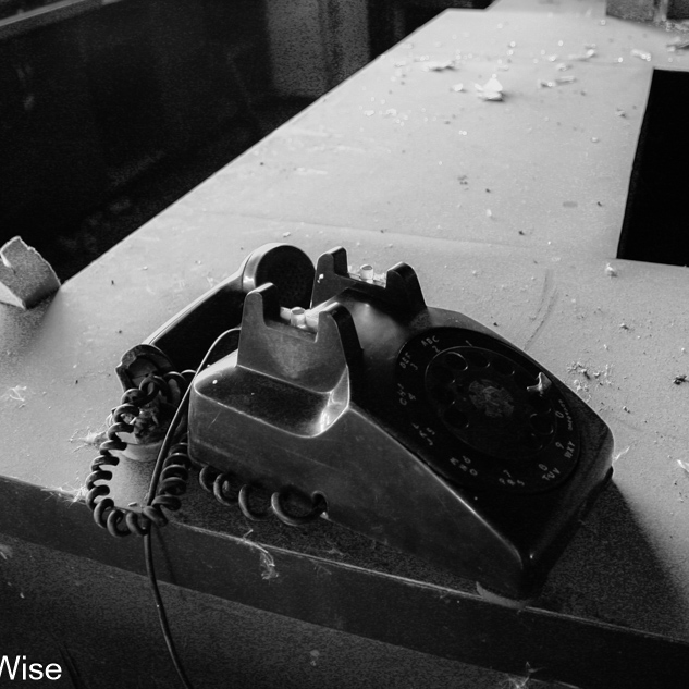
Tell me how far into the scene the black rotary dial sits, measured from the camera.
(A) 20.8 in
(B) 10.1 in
A

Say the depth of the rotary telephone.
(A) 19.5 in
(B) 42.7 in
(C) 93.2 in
A

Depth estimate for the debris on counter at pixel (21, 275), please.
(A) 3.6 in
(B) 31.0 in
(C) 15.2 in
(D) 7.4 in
B

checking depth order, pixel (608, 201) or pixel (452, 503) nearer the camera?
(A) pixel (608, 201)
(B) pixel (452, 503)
B

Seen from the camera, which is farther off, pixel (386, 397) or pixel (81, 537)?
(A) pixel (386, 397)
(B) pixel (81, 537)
B

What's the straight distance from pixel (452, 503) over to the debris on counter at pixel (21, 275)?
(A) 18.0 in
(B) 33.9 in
A

